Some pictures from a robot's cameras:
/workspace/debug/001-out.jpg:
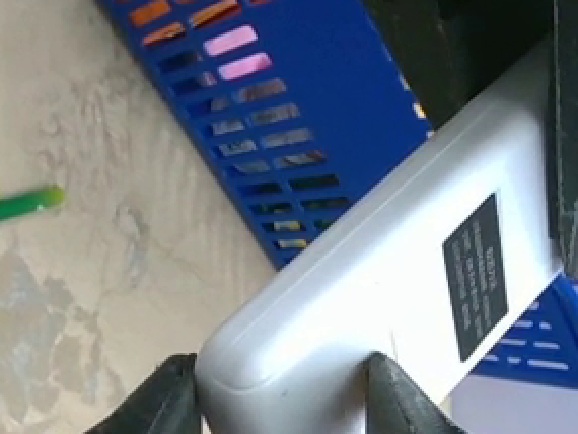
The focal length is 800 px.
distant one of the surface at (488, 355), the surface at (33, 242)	surface at (488, 355)
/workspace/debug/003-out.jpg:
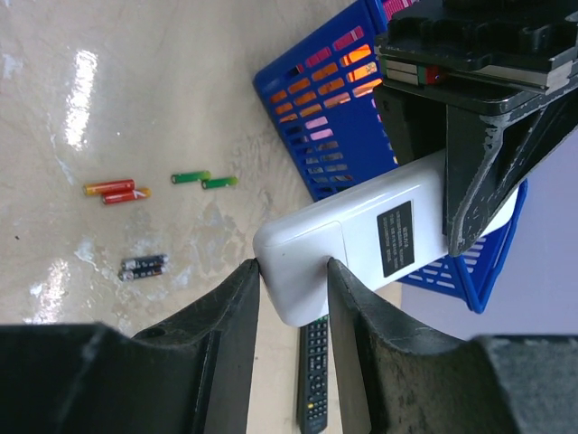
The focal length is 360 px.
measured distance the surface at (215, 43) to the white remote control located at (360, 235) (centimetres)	36.6
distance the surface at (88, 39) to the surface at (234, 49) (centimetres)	16.5
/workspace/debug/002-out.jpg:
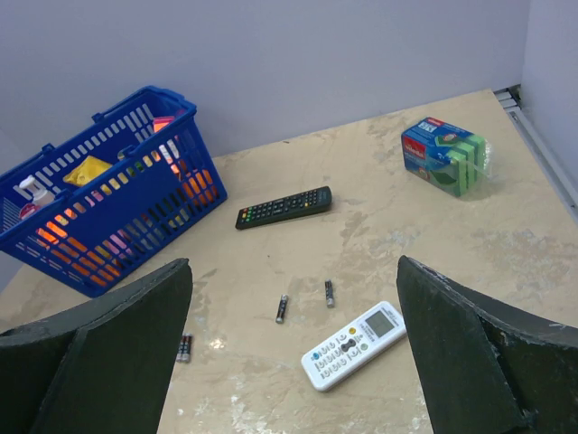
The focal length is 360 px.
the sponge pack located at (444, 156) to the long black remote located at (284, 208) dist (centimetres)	27.5
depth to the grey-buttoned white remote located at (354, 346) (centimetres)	41.4
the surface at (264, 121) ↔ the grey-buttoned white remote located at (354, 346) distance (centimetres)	57.5
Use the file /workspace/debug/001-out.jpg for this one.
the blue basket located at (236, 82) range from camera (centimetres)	43.3
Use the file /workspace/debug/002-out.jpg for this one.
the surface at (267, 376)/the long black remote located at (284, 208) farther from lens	long black remote located at (284, 208)
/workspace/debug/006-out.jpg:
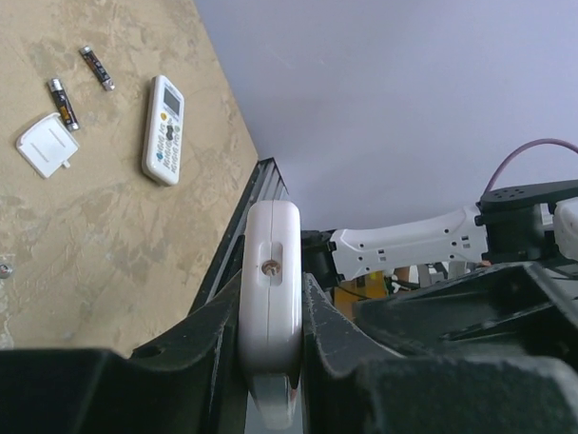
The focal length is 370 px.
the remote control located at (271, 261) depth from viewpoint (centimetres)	10.5
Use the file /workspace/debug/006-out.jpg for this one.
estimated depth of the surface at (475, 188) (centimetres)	77.9
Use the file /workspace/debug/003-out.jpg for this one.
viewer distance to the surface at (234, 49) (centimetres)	43.3
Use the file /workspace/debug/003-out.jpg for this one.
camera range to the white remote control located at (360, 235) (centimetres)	14.7
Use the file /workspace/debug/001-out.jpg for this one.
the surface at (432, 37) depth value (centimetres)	16.1
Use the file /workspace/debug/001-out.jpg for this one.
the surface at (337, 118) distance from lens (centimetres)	41.3
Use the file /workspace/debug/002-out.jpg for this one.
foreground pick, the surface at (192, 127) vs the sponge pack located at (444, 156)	sponge pack located at (444, 156)
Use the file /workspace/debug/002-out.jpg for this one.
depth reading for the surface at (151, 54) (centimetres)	74.3
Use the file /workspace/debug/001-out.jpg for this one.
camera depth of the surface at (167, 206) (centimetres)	47.3
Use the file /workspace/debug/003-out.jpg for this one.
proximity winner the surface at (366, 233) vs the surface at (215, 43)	surface at (366, 233)
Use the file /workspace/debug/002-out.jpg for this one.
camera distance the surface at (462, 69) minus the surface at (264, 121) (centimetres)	-13.2
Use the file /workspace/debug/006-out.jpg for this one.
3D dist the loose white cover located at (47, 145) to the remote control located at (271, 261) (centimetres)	27.6
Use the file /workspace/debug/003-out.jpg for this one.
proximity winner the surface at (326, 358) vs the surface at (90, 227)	surface at (90, 227)
